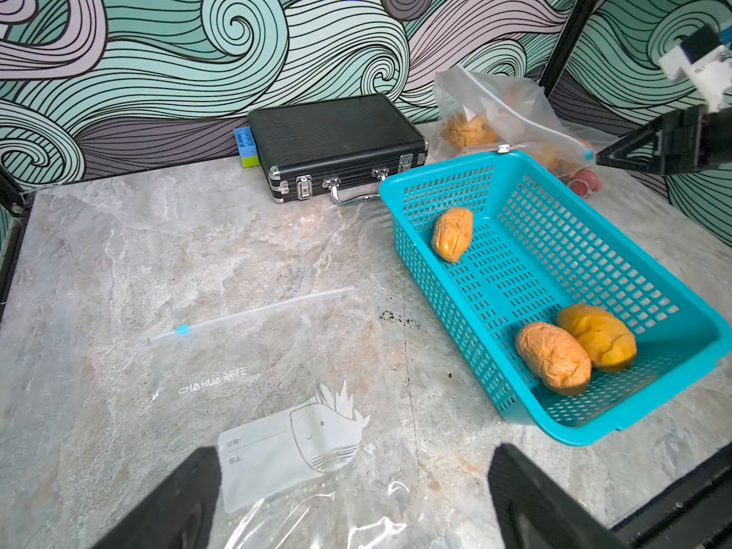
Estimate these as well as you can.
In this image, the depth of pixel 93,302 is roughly four hundred two millimetres.
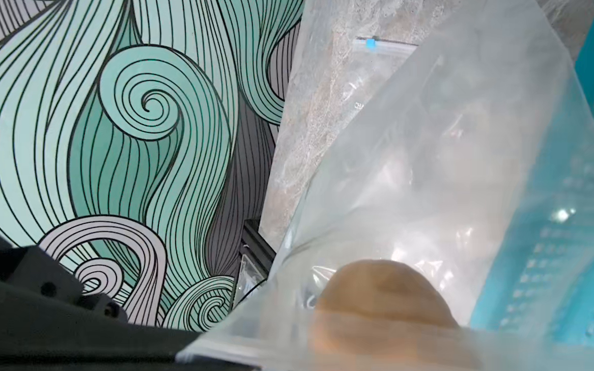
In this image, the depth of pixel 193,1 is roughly six hundred eleven millimetres.
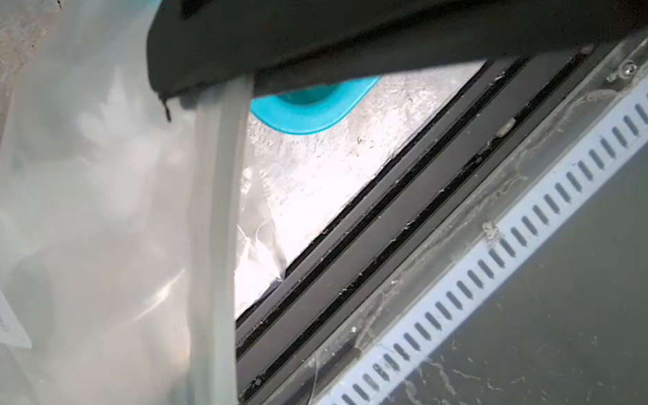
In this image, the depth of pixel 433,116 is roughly three hundred ninety-three millimetres.
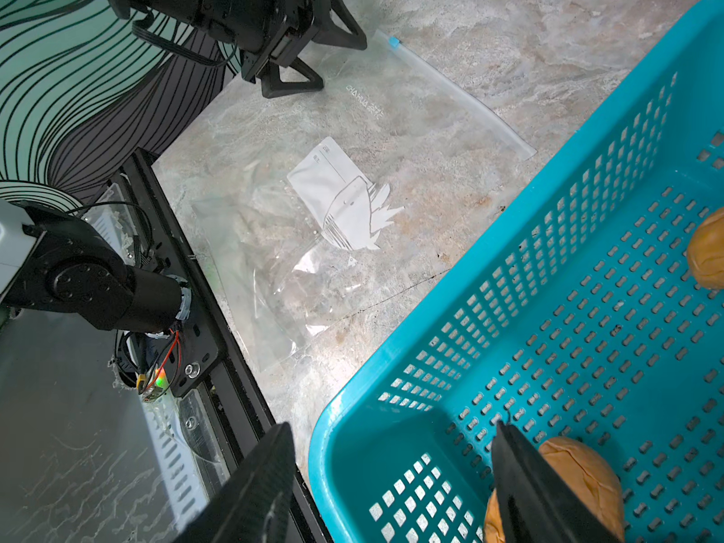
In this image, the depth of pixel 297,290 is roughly three hundred forty-one millimetres.
